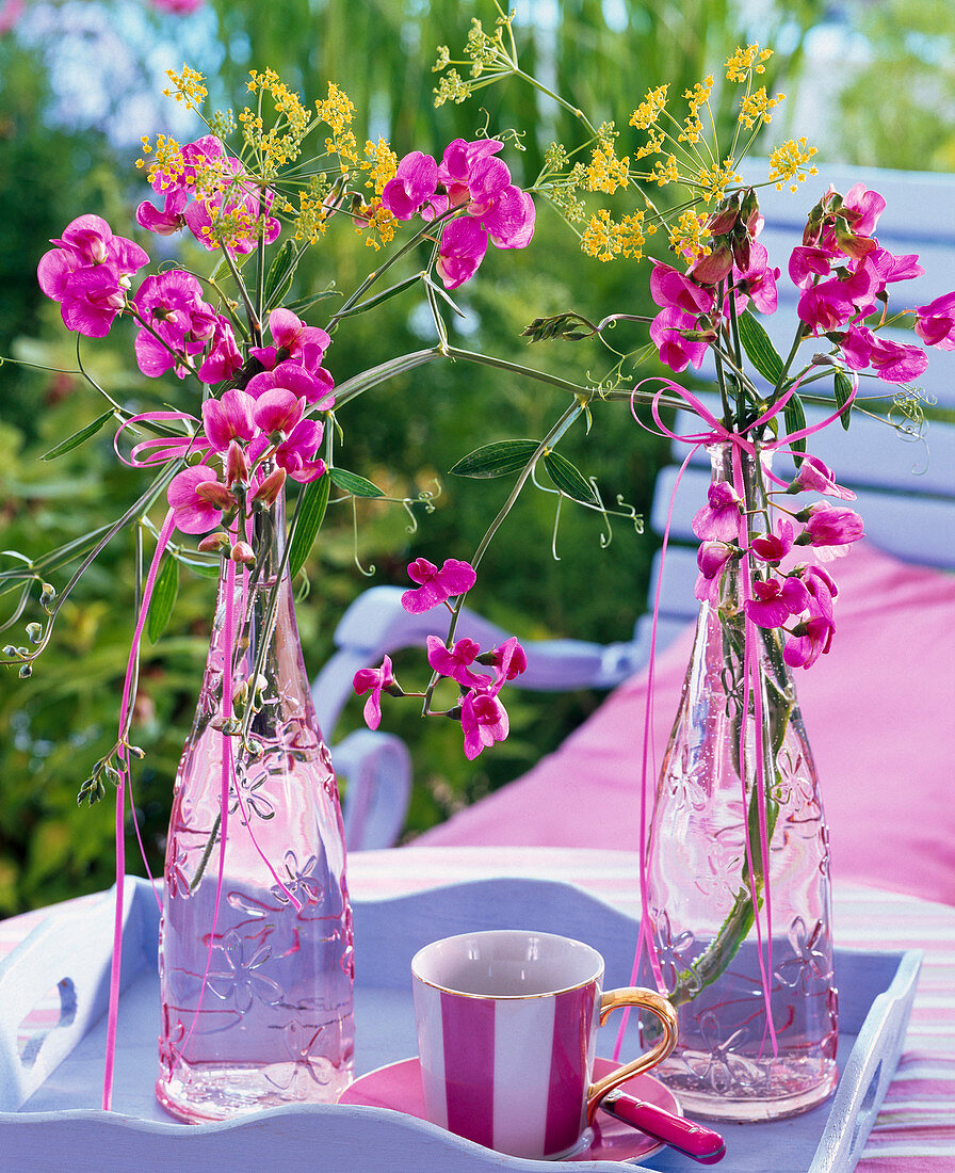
A gripper closing on the magenta sweet pea blossom at (467, 194) needs an opening of about 53 mm.
Taking its longest dimension, the glass bottle vase at (727, 881) measures about 258 mm.
The pink and white striped cup at (519, 1037) is roughly 81 mm across.
The span of the pink saucer at (605, 1127) along its longest direction is 124 mm.
The span of the glass bottle vase at (727, 881) from edge to edge is 69 mm.
